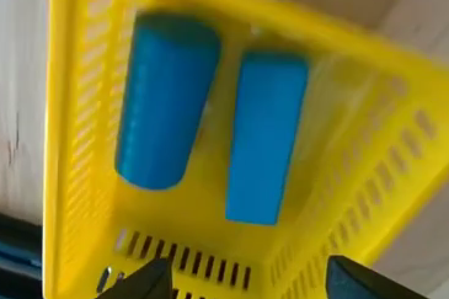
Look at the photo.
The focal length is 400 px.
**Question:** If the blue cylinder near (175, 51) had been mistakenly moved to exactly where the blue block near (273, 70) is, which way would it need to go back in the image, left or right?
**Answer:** Left

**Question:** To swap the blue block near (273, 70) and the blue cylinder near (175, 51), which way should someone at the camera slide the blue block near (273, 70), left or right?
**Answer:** Left

